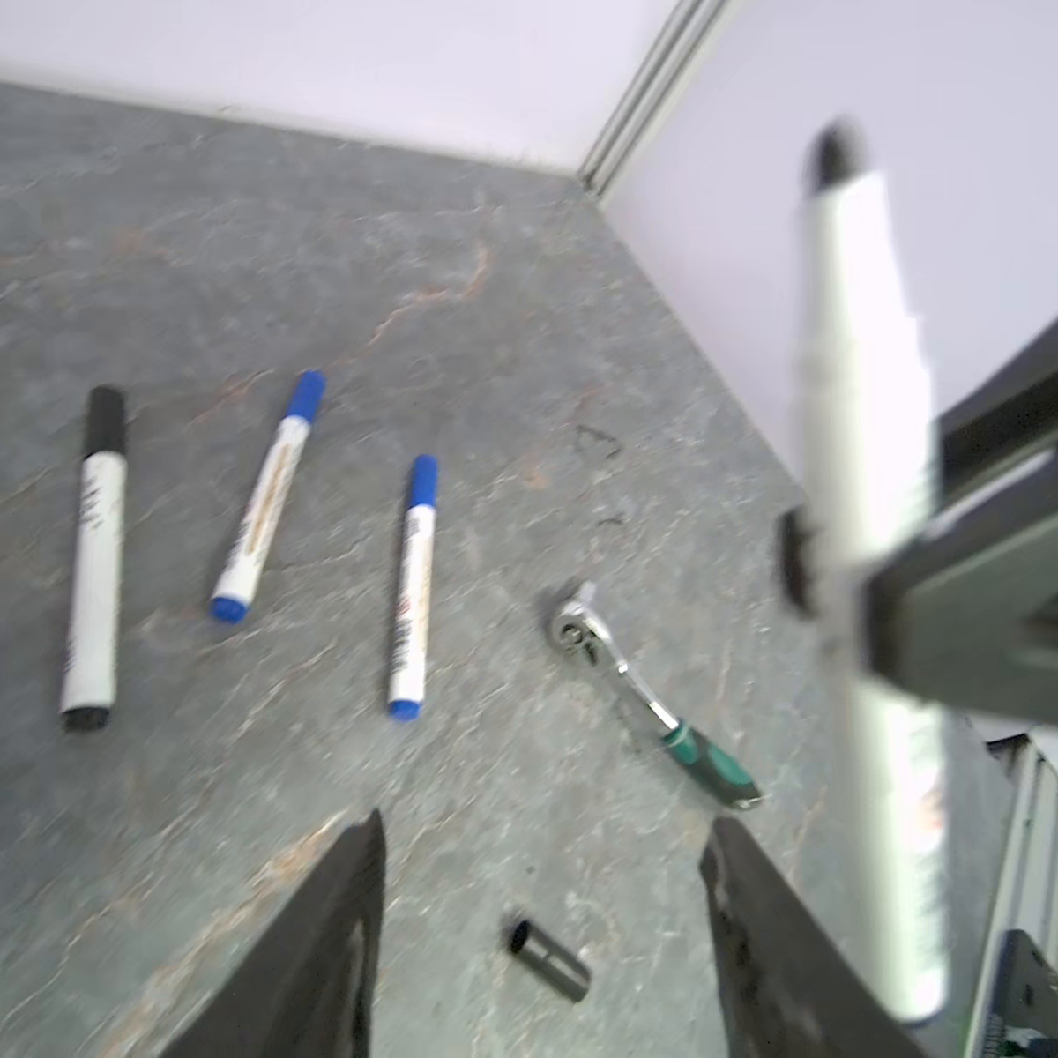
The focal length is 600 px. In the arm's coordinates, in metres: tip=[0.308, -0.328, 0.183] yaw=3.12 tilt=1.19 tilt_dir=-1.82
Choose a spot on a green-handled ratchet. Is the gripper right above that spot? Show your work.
Green-handled ratchet: at (658, 702)
Where the gripper would land: (287, 953)
Offset right in the picture ≈ 0.168 m
Offset up in the picture ≈ 0.112 m
Picture right, in the arm's axes = (cos(yaw), sin(yaw)) = (cos(3.12), sin(3.12)) = (-1.000, 0.022)
Picture up, in the arm's axes = (-sin(yaw), cos(yaw)) = (-0.022, -1.000)
Move = offset right × picture right + offset up × picture up = 0.168 × (-1.000, 0.022) + 0.112 × (-0.022, -1.000) = (-0.170, -0.108) m
Goal = tip + move = (0.308, -0.328) + (-0.170, -0.108) = (0.138, -0.436) m
Length of the move = √((-0.170)² + (-0.108)²) = 0.201 m
Lined up (within 0.02 m)? 0.201 ≥ 0.02, so no
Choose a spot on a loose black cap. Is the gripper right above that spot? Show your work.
Loose black cap: at (549, 959)
Where the gripper would land: (287, 953)
Offset right in the picture ≈ 0.101 m
Offset up in the picture ≈ 0.000 m
Picture right, in the arm's axes = (cos(yaw), sin(yaw)) = (cos(3.12), sin(3.12)) = (-1.000, 0.022)
Picture up, in the arm's axes = (-sin(yaw), cos(yaw)) = (-0.022, -1.000)
Move = offset right × picture right + offset up × picture up = 0.101 × (-1.000, 0.022) + 0.000 × (-0.022, -1.000) = (-0.101, 0.002) m
Goal = tip + move = (0.308, -0.328) + (-0.101, 0.002) = (0.207, -0.326) m
Length of the move = √((-0.101)² + 0.002²) = 0.101 m
Lined up (within 0.02 m)? 0.101 ≥ 0.02, so no
